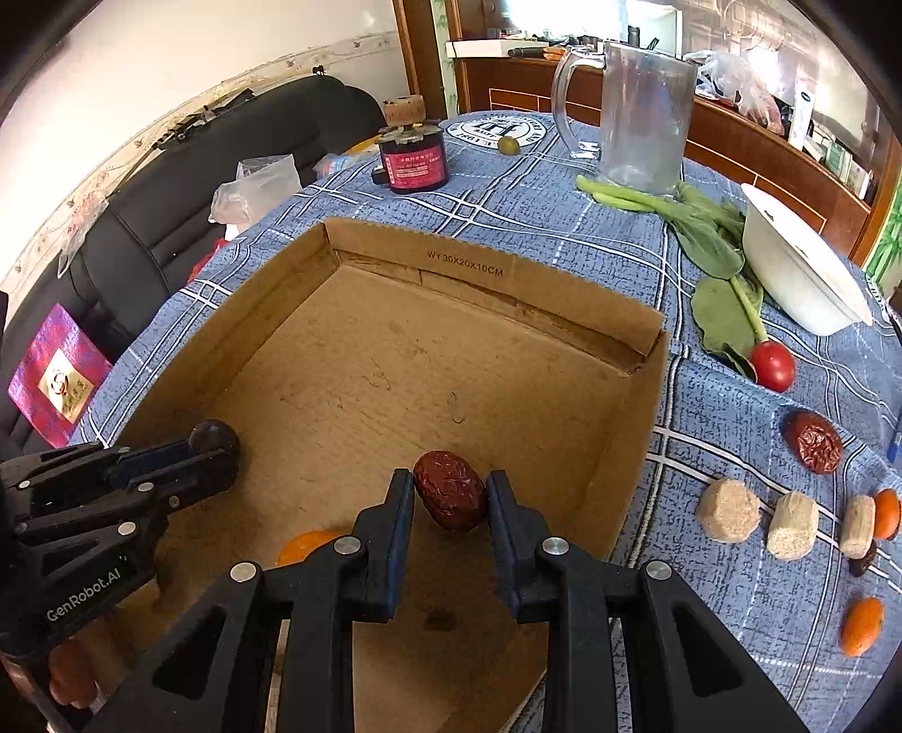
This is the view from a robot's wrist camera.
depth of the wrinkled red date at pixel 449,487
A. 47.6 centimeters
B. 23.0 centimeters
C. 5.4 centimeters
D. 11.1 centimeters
D.
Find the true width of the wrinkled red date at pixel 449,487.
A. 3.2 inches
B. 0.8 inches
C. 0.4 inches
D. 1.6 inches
B.
